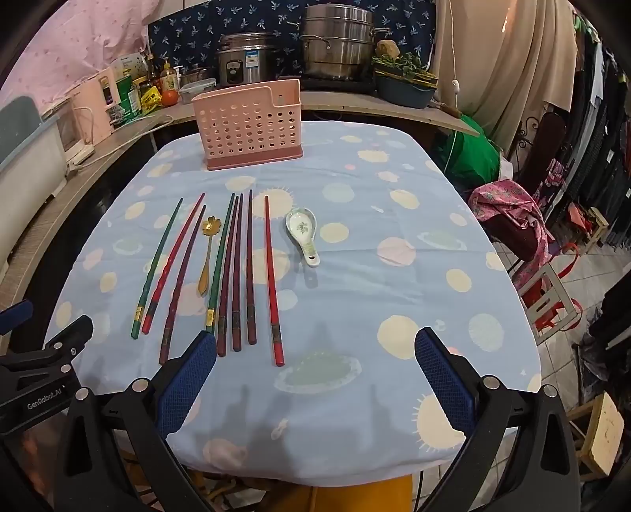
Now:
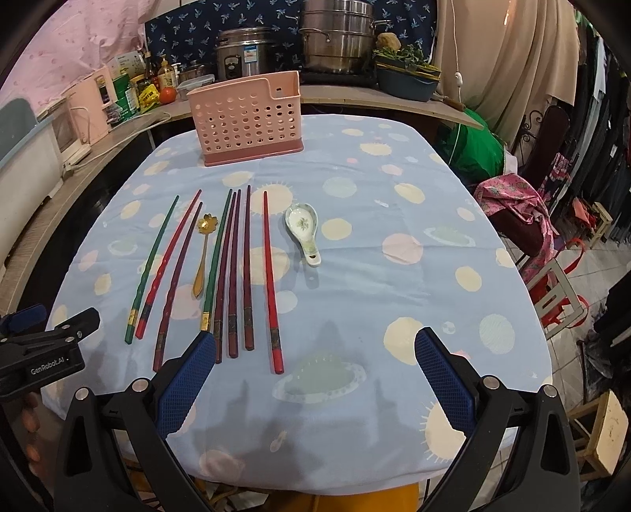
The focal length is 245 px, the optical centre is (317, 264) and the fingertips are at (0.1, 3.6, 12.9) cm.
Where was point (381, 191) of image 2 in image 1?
[377, 197]
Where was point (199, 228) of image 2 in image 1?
[203, 230]
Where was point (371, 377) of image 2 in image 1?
[366, 370]
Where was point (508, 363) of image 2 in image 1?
[498, 360]
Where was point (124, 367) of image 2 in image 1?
[130, 362]
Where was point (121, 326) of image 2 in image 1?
[127, 321]
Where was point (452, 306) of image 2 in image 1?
[444, 305]
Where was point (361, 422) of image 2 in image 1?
[357, 413]
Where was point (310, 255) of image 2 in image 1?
[309, 256]
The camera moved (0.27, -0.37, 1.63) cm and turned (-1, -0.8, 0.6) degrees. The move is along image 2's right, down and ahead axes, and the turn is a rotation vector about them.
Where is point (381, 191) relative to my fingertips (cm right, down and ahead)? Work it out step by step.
In image 1: (377, 197)
Lens distortion: small
Without the rotation = (377, 197) rotated by (1, 0.8, -0.6) degrees = (380, 191)
Shift in x = 380 - 381 = -1 px, too small to triangulate
Estimated depth ≈ 32.7 cm
Right of the camera ≈ 9.1 cm
Down from the camera ≈ -10.3 cm
Offset = (right, down, depth) - fingertips = (9.1, -10.3, 32.7) - (0.1, 3.6, 12.9) = (9.0, -13.9, 19.8) cm
Between the fingers? no
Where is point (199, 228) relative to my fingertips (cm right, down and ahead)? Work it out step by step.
In image 1: (203, 230)
Lens distortion: small
Without the rotation = (203, 230) rotated by (1, 0.8, -0.6) degrees = (206, 227)
Shift in x = 206 - 199 = 7 px, too small to triangulate
Estimated depth ≈ 28.7 cm
Right of the camera ≈ -15.1 cm
Down from the camera ≈ -4.6 cm
Offset = (right, down, depth) - fingertips = (-15.1, -4.6, 28.7) - (0.1, 3.6, 12.9) = (-15.2, -8.2, 15.8) cm
Between the fingers? no
